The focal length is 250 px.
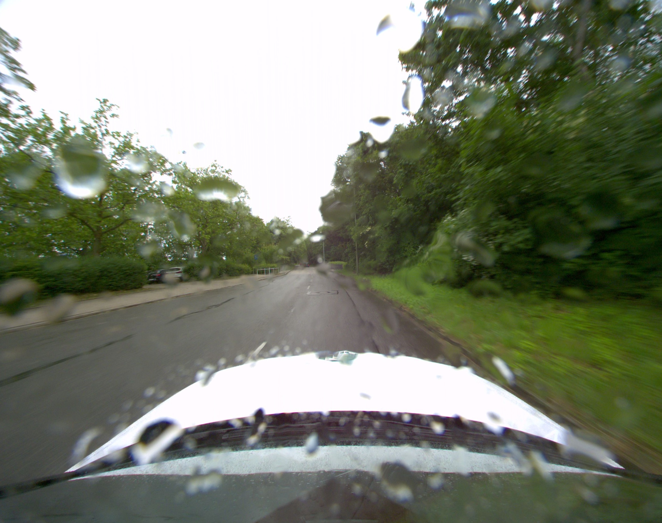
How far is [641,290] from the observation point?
470 cm

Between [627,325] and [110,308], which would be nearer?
[627,325]

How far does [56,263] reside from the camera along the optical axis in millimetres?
11860

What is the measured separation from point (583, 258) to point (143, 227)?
1198 inches

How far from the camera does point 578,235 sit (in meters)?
5.75

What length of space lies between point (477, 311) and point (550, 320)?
139 cm

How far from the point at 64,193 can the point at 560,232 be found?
21.8 metres

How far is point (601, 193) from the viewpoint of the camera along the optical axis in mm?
4614

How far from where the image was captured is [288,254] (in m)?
66.0

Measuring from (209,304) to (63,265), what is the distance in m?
8.46

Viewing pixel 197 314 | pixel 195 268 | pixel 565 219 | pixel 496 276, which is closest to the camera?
pixel 565 219

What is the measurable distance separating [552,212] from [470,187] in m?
1.85

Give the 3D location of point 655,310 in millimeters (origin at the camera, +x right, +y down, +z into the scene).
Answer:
(5081, 797, 3935)

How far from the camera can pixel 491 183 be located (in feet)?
19.3

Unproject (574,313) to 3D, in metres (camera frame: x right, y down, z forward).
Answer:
(3.98, 0.89, 4.13)

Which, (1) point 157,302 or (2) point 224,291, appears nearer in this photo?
(1) point 157,302

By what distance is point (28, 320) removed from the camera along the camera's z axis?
799cm

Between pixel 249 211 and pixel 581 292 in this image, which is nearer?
pixel 581 292

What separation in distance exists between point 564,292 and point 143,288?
851 inches

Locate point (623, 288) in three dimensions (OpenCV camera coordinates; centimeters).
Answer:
(579, 57, 498)

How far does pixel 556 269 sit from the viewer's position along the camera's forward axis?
6.10m

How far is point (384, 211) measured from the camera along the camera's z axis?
64.5 ft

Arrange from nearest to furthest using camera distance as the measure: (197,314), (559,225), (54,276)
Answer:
(559,225) → (197,314) → (54,276)
